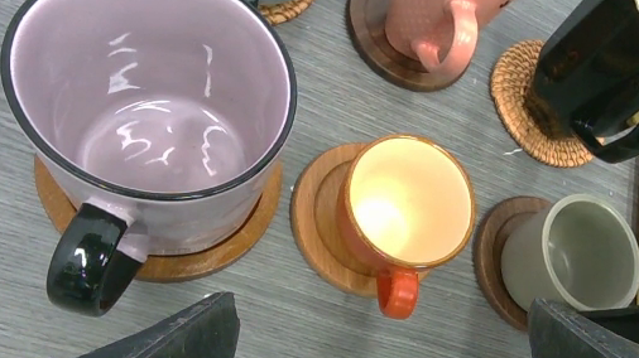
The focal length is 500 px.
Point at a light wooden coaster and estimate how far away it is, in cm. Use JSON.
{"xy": [182, 267], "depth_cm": 22.8}
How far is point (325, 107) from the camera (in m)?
0.29
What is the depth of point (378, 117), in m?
0.30
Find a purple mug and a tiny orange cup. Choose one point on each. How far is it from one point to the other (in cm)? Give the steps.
Purple mug: pixel (149, 83), depth ≈ 21.6 cm
Tiny orange cup: pixel (407, 203), depth ≈ 22.5 cm
Offset in the image plane ≈ 12.5 cm
Depth offset = 22.5 - 21.6 = 0.9 cm
Distance = √(offset in the image plane² + depth offset²) = √(12.5² + 0.9²) = 12.5 cm
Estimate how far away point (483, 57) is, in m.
0.35
